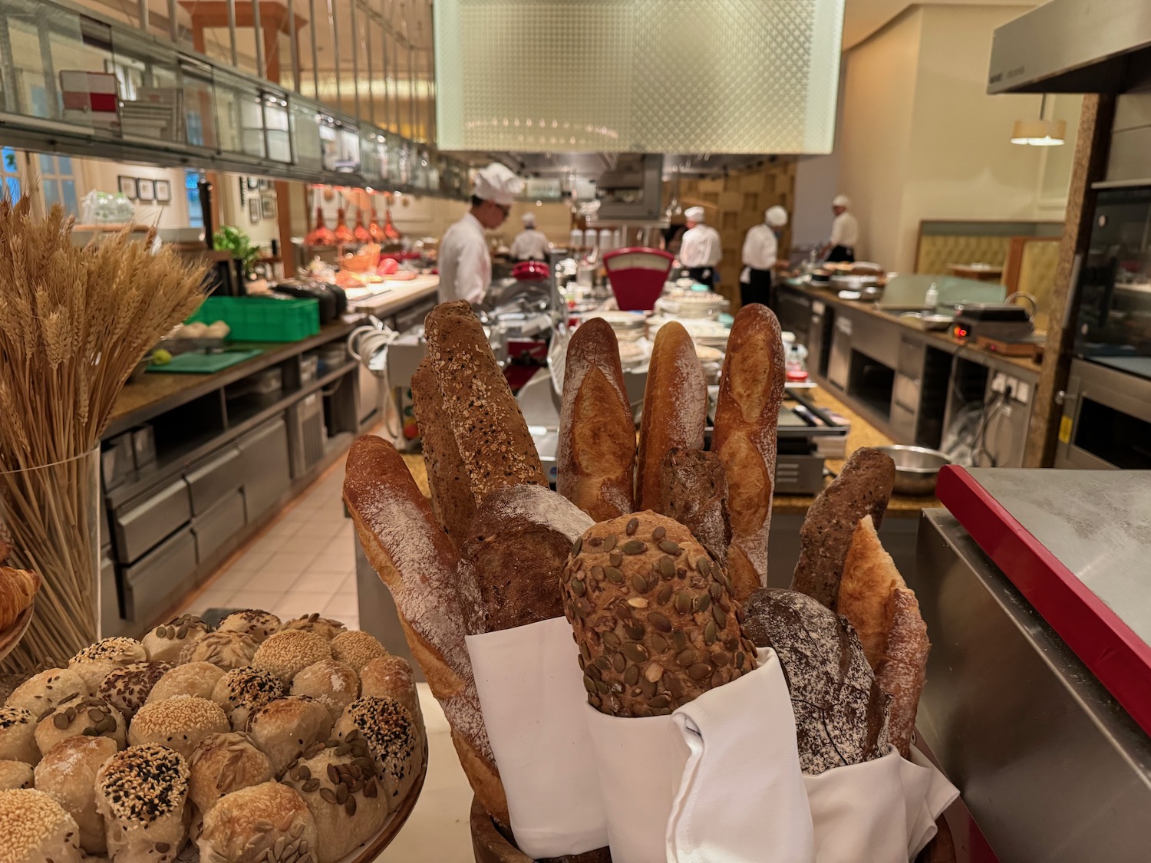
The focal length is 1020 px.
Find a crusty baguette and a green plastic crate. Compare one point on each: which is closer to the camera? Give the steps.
Crusty baguette: at (423, 597), depth ≈ 80.4 cm
Green plastic crate: at (262, 317), depth ≈ 403.9 cm
Comparison: 80.4 < 403.9
Answer: crusty baguette
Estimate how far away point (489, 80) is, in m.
1.42
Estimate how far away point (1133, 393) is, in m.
2.64
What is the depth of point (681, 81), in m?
1.43
